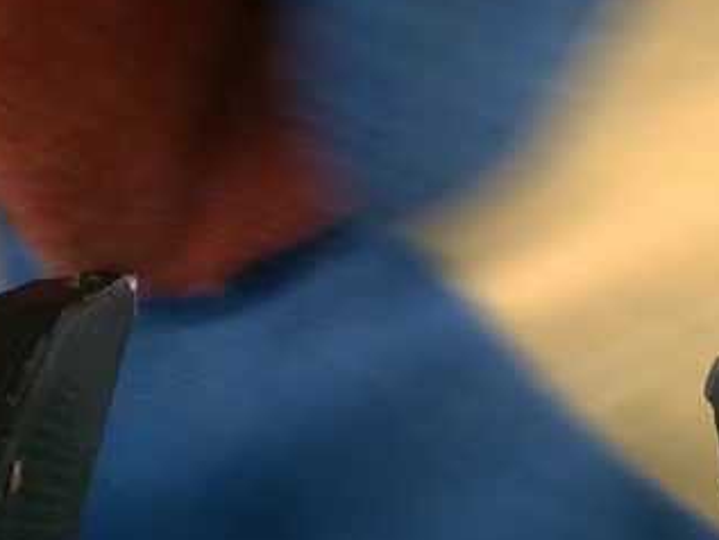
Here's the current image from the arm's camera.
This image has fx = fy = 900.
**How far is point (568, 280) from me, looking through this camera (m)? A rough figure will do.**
0.21 m

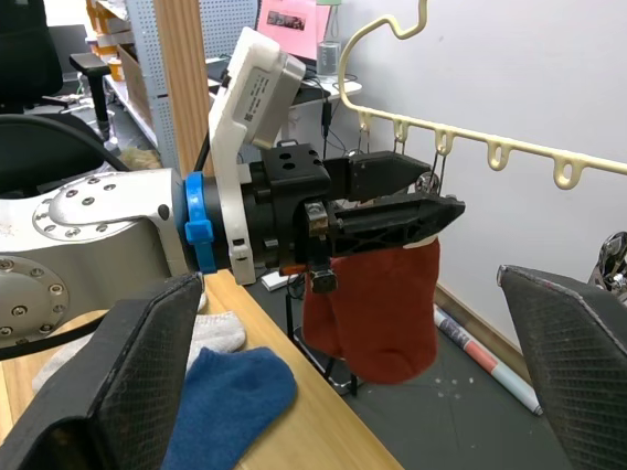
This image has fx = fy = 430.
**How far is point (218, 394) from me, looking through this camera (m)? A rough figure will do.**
0.39 m

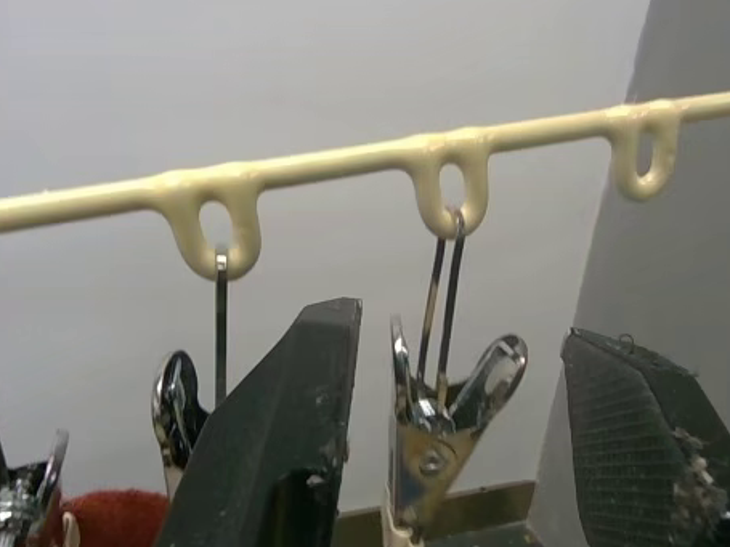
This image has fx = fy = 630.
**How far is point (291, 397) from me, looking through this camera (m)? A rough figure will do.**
0.07 m

